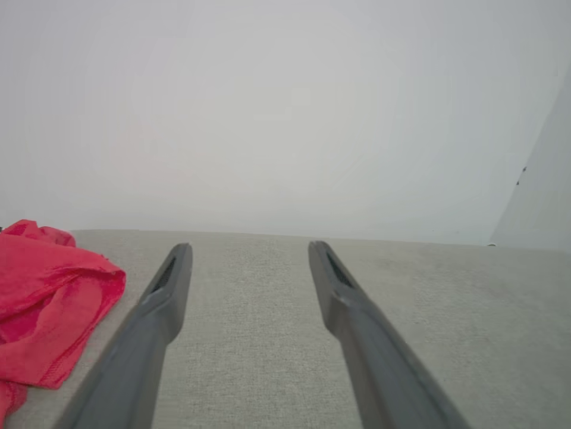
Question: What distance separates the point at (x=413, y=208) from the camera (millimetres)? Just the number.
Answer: 716

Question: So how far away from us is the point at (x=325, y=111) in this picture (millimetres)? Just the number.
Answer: 568

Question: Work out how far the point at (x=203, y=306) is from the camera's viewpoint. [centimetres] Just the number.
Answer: 30.6

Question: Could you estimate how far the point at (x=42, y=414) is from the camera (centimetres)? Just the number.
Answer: 19.6

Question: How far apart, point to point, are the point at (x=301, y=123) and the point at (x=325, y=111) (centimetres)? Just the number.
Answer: 4.9

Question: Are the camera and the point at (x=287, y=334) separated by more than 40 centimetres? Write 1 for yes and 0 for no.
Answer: 0

